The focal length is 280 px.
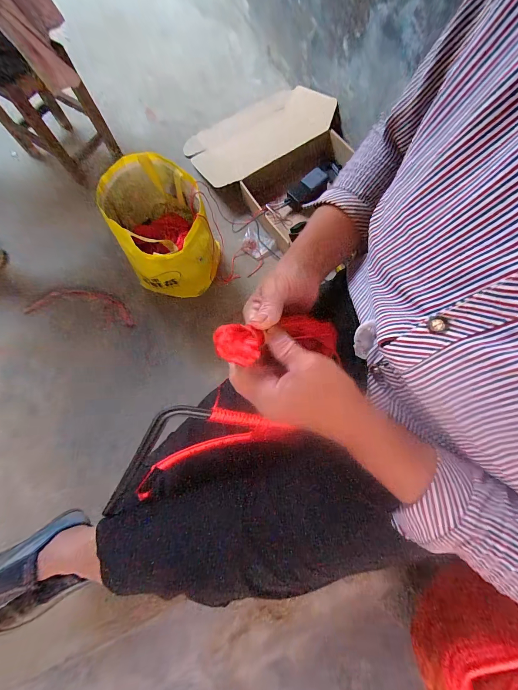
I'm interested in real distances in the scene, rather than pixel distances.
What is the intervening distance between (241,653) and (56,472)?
1.945 feet

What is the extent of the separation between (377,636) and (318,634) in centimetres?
13.3

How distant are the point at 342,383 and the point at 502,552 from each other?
6.53 inches

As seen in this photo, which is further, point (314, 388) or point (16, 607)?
point (16, 607)

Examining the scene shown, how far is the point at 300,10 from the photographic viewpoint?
768 millimetres

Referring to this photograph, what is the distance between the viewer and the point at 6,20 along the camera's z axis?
1.841ft

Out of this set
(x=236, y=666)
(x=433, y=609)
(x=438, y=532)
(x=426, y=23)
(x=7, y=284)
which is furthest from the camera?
(x=7, y=284)

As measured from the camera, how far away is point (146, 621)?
2.071ft

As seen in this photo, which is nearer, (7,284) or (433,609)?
(433,609)

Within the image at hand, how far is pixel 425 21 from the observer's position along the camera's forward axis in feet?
1.564

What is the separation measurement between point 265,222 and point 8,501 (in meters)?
0.964

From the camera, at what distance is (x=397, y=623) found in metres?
0.668

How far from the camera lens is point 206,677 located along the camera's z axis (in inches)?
24.47

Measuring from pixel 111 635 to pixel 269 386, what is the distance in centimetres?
76.7

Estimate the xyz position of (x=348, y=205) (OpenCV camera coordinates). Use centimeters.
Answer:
(10.5, -16.3, 33.0)

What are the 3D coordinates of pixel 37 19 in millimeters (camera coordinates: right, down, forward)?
(-481, -707, 615)

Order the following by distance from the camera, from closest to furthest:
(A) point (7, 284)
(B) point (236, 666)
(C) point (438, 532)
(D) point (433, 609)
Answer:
(C) point (438, 532) → (D) point (433, 609) → (B) point (236, 666) → (A) point (7, 284)

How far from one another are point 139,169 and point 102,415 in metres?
0.606

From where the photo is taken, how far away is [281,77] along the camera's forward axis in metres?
0.903

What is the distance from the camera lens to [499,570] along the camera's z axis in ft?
0.694

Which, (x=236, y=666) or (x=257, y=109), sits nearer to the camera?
(x=236, y=666)

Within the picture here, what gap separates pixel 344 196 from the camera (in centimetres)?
33.2

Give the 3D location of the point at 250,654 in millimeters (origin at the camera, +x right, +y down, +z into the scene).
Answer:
(-19, 686, 629)
